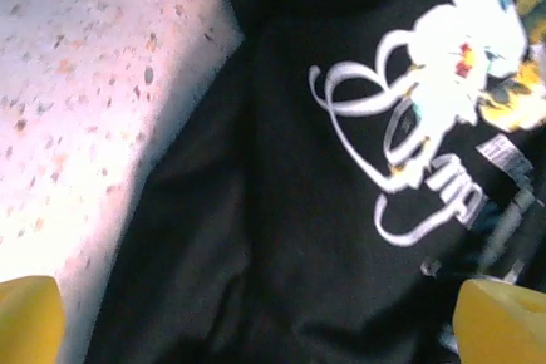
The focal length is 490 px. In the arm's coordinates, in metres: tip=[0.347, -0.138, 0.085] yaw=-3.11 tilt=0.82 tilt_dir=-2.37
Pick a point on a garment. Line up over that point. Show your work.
Garment: pixel (417, 124)
Going straight down, the gripper lands at: (125, 247)
Gap right in the image ≈ 0.078 m
Gap up in the image ≈ 0.037 m
Image right, in the arm's axes = (cos(yaw), sin(yaw)) = (cos(-3.11), sin(-3.11)) = (-1.000, -0.032)
Image up, in the arm's axes = (-sin(yaw), cos(yaw)) = (0.032, -1.000)
Move = gap right × image right + gap up × image up = 0.078 × (-1.000, -0.032) + 0.037 × (0.032, -1.000) = (-0.077, -0.039) m
Goal = tip + move = (0.347, -0.138) + (-0.077, -0.039) = (0.270, -0.177) m
Length of the move = √((-0.077)² + (-0.039)²) = 0.086 m
Already lined up (within 0.02 m)? 0.086 ≥ 0.02, so no
